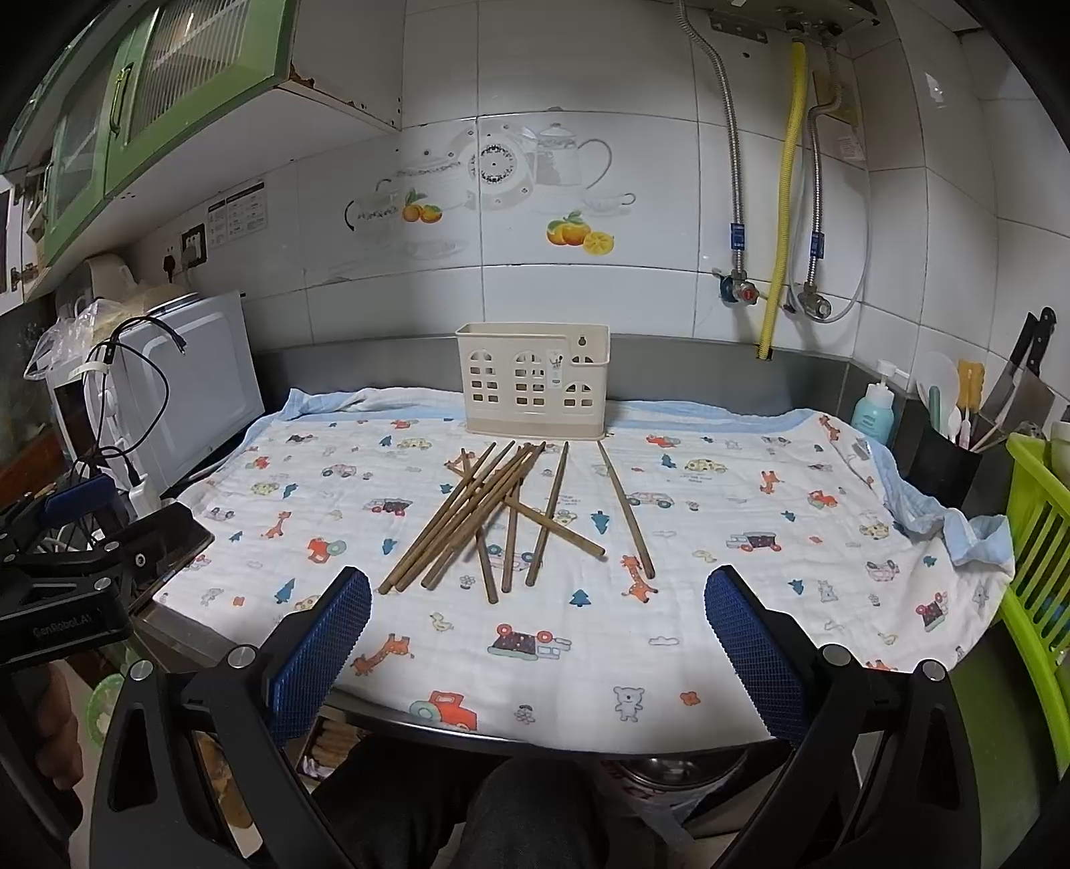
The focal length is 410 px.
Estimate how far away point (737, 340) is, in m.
0.60
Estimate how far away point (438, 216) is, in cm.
54.9
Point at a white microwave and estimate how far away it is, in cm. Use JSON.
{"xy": [213, 402], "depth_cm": 52.2}
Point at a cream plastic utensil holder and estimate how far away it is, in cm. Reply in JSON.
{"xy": [533, 378], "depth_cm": 51.7}
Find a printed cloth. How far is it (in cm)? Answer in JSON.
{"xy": [596, 659], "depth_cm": 26.5}
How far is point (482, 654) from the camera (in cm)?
27.1
